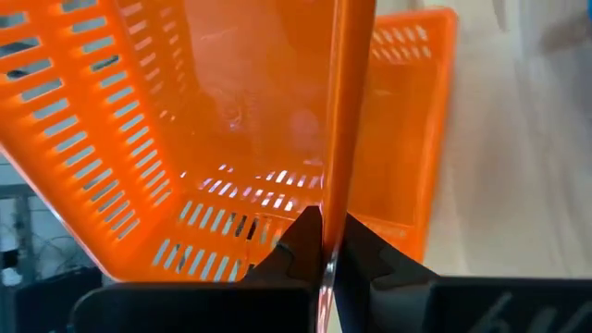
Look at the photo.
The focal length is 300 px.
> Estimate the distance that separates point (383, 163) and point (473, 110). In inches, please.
2.8
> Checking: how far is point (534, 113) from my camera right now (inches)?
7.3
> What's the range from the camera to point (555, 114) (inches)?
7.1
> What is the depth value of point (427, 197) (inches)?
8.7
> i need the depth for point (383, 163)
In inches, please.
9.1
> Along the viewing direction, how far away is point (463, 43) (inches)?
8.1
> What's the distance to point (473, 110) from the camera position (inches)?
8.0
